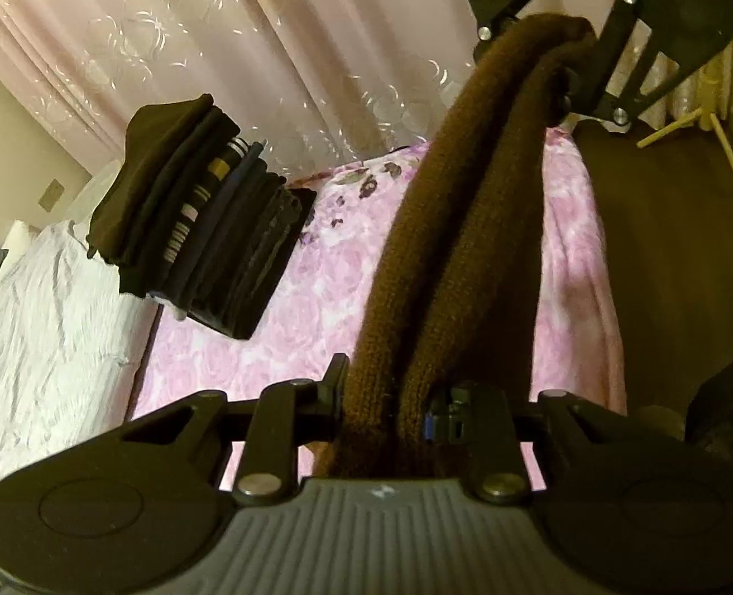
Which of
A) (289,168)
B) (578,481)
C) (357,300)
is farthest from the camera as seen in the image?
(289,168)

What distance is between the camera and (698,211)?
993 millimetres

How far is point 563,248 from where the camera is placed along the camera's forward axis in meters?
0.56

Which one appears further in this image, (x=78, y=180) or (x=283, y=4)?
(x=78, y=180)

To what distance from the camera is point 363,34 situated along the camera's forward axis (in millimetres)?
1073

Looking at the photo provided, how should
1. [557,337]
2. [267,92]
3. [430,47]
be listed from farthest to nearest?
1. [267,92]
2. [430,47]
3. [557,337]

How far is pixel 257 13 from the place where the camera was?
1020 mm

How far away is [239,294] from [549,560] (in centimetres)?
75.7

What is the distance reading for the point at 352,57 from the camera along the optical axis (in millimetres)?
1149

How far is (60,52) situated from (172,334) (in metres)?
1.30

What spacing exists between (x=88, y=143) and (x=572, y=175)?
193.5cm

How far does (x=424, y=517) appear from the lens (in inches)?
2.16

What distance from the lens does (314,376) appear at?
680mm

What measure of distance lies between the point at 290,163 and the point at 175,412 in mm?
1613

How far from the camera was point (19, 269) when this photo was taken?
1168 millimetres

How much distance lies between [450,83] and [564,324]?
0.97 metres

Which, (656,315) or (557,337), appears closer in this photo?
(557,337)

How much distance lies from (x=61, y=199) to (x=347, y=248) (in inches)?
70.54

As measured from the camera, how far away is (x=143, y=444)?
0.07 metres

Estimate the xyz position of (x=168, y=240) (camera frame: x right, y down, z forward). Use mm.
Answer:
(-331, -90, 638)

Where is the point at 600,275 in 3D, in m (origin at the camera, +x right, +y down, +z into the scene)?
(0.329, -0.027, 0.523)

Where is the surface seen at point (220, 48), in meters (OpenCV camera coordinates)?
(-0.490, -0.806, 1.138)
